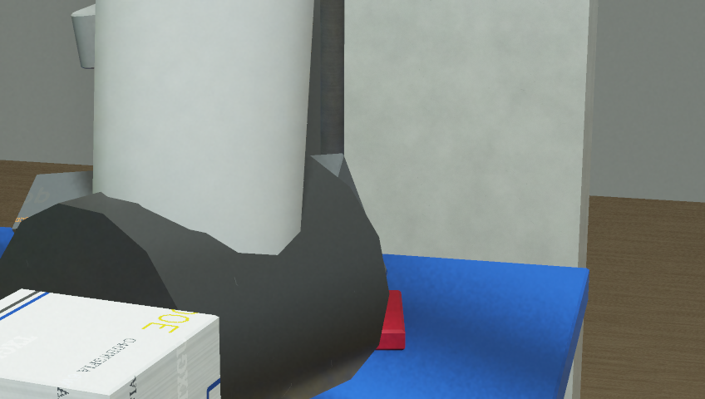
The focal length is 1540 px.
<question>How far is the point at (687, 320) to the point at (331, 377) in centimetres? No need to be exact. Reply in plain English.</question>
<answer>The point at (687, 320) and the point at (331, 377) sit about 339 cm from each other.</answer>
<question>Looking at this photo, what's the depth of the point at (332, 391) in centimetres? No need to be exact. Reply in plain English.</question>
<answer>By my estimate, the point at (332, 391) is 97 cm from the camera.</answer>
<question>please estimate depth for the point at (146, 33)
(in centimetres) No need to be exact. Reply in plain English.</question>
<answer>Seen from the camera, the point at (146, 33) lies at a depth of 53 cm.</answer>
<question>Could you figure out which of the point at (643, 386) and the point at (331, 377) is farther away? Reply in plain English.</question>
<answer>As for the point at (643, 386) and the point at (331, 377), the farther away is the point at (643, 386).</answer>
<question>From where the camera stands, is the point at (168, 45) or the point at (687, 320) closer? Reply in plain English.</question>
<answer>Comparing the point at (168, 45) and the point at (687, 320), the smaller distance from the camera belongs to the point at (168, 45).</answer>
<question>Under 150 cm from the camera, the point at (425, 252)?</question>
<answer>Nope</answer>
<question>Distance between the point at (425, 252) and the point at (168, 45) please
(in centimetres) No need to be exact. Reply in plain English.</question>
<answer>Between the point at (425, 252) and the point at (168, 45), the distance is 154 cm.</answer>
